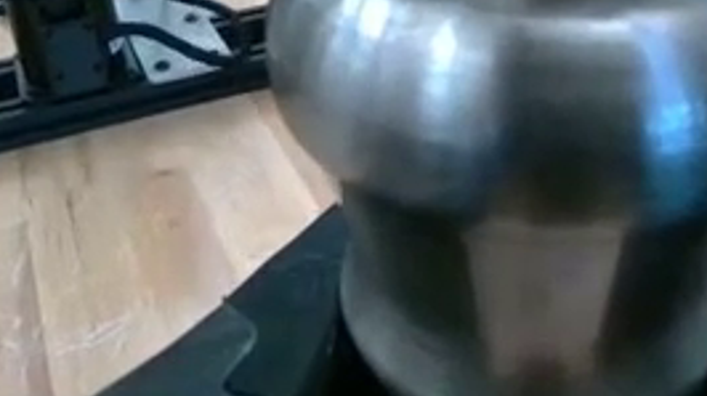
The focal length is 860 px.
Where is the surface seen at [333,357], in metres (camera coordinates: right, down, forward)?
(-0.001, 0.013, 0.072)

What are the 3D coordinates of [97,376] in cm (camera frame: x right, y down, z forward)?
(-10.0, 6.8, 35.8)

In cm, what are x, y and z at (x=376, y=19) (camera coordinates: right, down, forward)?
(0.2, -1.2, 5.9)

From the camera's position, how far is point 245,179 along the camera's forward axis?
456mm

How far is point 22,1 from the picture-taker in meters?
0.438

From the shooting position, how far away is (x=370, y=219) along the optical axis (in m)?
0.066

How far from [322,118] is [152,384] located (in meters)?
0.023

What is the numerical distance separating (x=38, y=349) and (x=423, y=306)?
335 millimetres

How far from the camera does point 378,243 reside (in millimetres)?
67

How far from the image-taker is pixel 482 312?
0.212 ft

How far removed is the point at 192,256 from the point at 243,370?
1.147 ft

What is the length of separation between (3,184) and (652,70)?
0.457 meters

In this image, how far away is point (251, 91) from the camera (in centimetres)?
52.5

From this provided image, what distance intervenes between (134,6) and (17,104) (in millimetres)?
103

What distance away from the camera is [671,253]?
6.0 centimetres

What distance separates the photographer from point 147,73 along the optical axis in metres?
0.510

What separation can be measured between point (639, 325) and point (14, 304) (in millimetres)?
370

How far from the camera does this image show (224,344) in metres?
0.070
